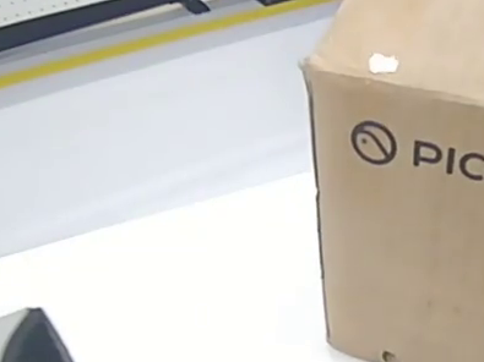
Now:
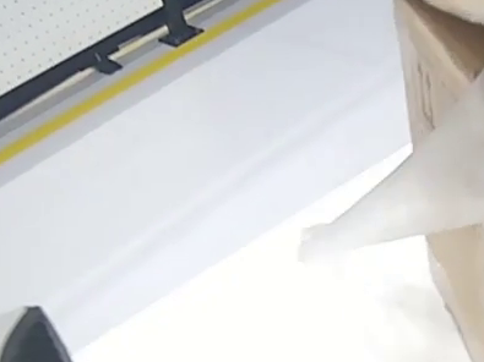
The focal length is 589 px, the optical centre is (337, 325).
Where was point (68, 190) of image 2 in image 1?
[128, 110]
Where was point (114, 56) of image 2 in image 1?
out of view
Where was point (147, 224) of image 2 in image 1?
[195, 161]
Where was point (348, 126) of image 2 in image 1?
hidden
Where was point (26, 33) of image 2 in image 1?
out of view
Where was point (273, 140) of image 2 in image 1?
hidden
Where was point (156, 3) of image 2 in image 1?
out of view
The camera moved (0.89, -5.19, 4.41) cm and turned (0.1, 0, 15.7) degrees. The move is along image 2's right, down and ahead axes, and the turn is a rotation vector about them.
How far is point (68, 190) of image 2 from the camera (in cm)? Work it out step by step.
Match in image 1: (128, 110)
Lens distortion: too large to triangulate
Depth ~ 166.7 cm
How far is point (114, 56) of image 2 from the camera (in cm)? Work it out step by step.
Match in image 1: out of view, so can't triangulate
Depth ~ 210.0 cm
